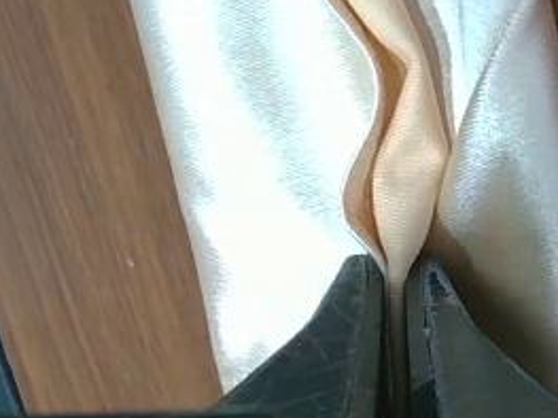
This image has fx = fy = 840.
Q1. Depth to the napkin at (240, 119), please. Report lengths in cm.
A1. around 16.5 cm

Q2. Depth to the spot at pixel (196, 90), please. Report lengths in cm.
A2. around 17.1 cm

Q3. Depth to the spot at pixel (506, 160), please. Report lengths in cm.
A3. around 12.8 cm

Q4. Depth to the spot at pixel (151, 179), please. Report lengths in cm.
A4. around 20.7 cm

Q5. Depth to the spot at pixel (489, 151), please. Report lengths in cm.
A5. around 12.9 cm

Q6. Depth to the spot at pixel (359, 240), please. Report lengths in cm.
A6. around 15.1 cm

Q7. Distance from the napkin at (240, 119) to the spot at pixel (506, 160)? Report lengths in cm.
A7. around 5.7 cm

Q8. Say how far the spot at pixel (274, 56) is from the spot at pixel (359, 240). Report lengths in cm.
A8. around 3.7 cm

